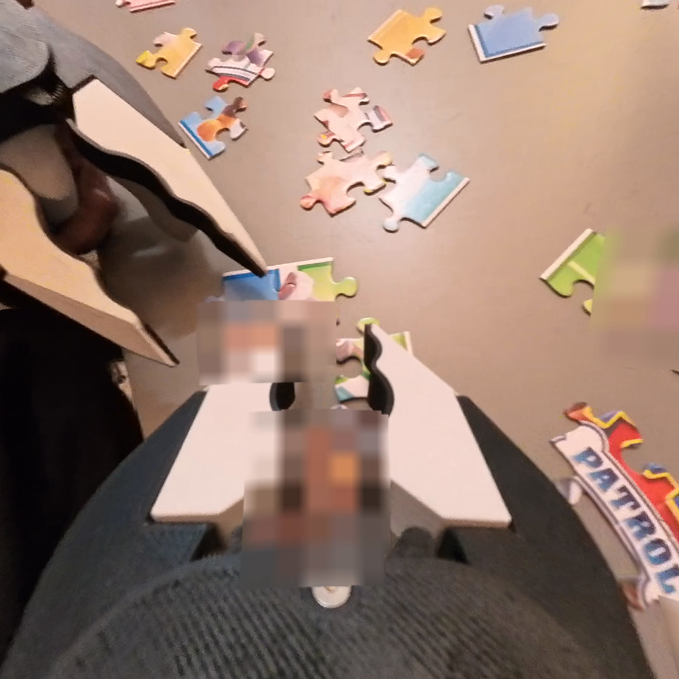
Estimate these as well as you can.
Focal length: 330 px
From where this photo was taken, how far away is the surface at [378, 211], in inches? 7.6 inches.
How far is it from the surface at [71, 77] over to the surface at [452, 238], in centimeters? 18.3 centimeters.
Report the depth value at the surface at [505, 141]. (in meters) 0.196 meters.
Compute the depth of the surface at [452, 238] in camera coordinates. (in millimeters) 182 millimeters.
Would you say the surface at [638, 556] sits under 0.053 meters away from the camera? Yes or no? No.
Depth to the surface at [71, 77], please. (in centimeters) 13.8 centimeters.
